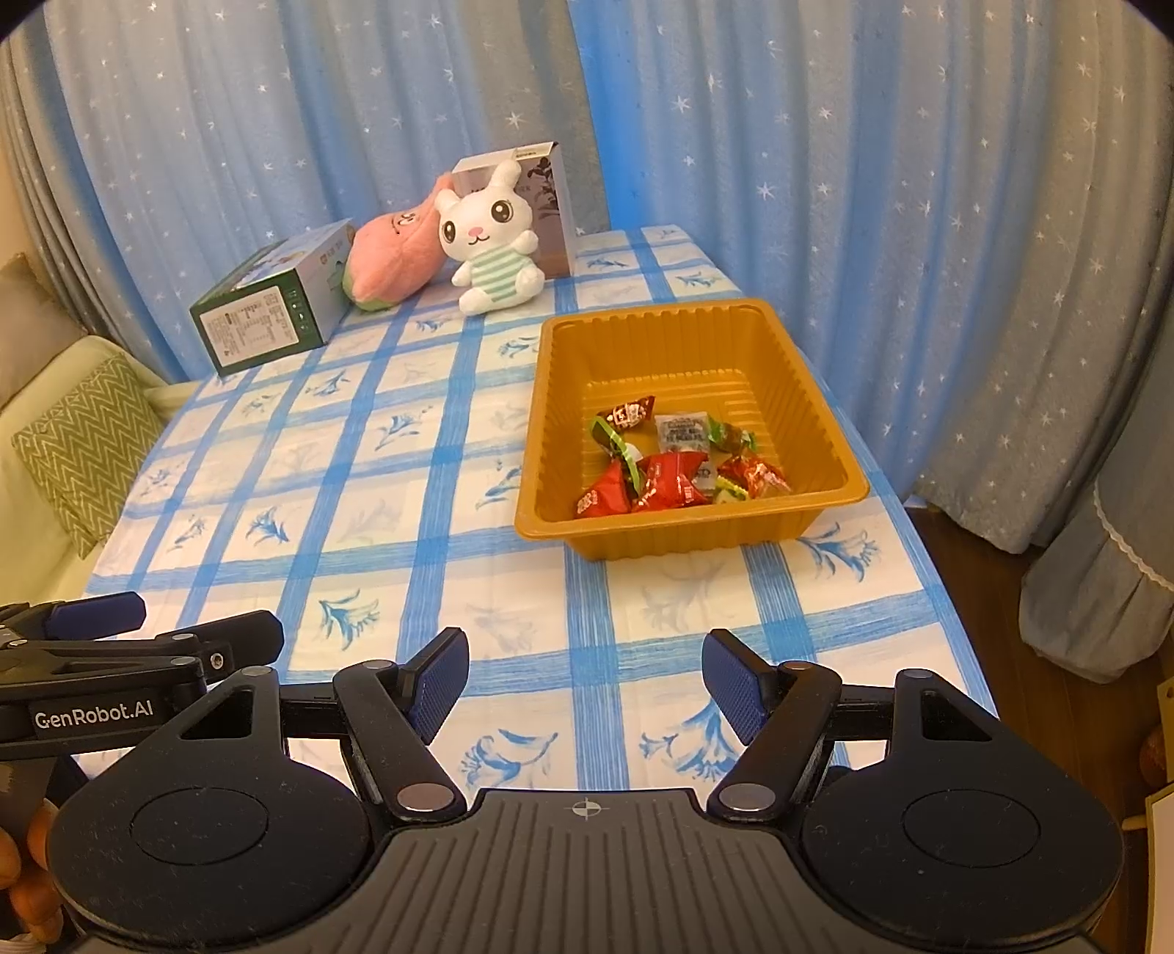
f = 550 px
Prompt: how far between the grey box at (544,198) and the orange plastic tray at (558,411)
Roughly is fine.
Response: 39 centimetres

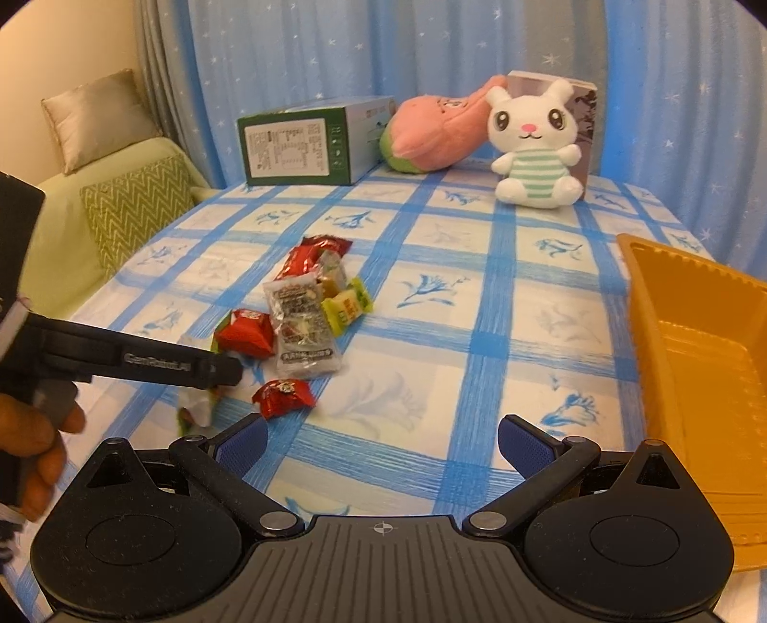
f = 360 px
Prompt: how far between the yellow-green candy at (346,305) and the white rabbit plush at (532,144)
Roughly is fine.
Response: 33 centimetres

